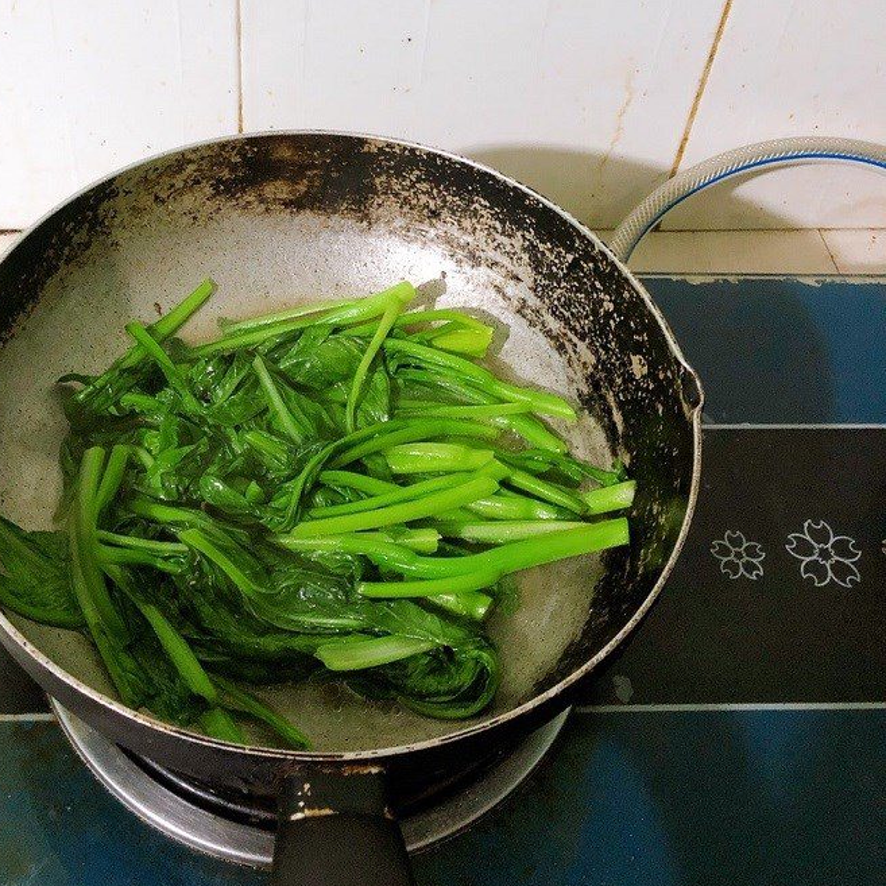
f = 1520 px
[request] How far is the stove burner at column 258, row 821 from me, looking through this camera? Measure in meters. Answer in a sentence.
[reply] The stove burner at column 258, row 821 sits 0.679 m from the camera.
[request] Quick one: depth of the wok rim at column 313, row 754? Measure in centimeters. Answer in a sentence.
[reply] Relative to the camera, the wok rim at column 313, row 754 sits at a depth of 56.7 cm.
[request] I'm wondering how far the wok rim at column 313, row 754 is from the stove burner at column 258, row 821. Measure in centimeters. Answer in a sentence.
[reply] The distance separating the stove burner at column 258, row 821 and the wok rim at column 313, row 754 is roughly 12.9 cm.
